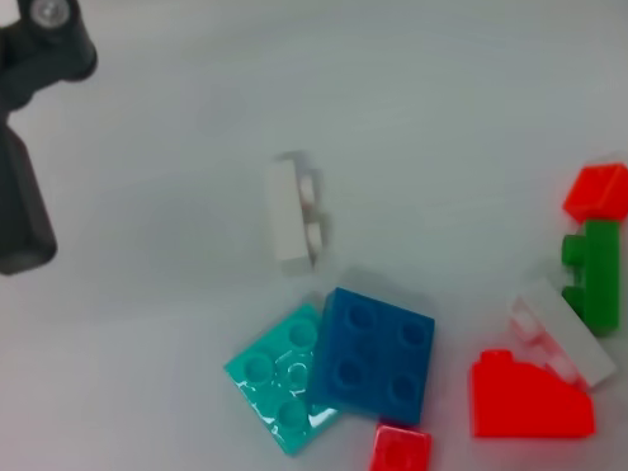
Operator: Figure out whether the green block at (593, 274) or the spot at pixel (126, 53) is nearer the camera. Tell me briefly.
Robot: The green block at (593, 274) is nearer the lens.
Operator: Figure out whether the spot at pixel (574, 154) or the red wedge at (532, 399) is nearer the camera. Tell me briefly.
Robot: The red wedge at (532, 399) is nearer the lens.
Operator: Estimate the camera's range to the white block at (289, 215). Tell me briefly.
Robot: 9.1 inches from the camera.
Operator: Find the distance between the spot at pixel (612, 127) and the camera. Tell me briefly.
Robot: Roughly 9.6 inches from the viewpoint.
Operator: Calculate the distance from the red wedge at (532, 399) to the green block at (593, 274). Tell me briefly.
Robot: I'd say 1.6 inches.
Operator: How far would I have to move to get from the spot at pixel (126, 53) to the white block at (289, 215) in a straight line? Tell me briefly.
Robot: ~3.4 inches
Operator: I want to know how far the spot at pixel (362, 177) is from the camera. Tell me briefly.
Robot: About 9.6 inches.
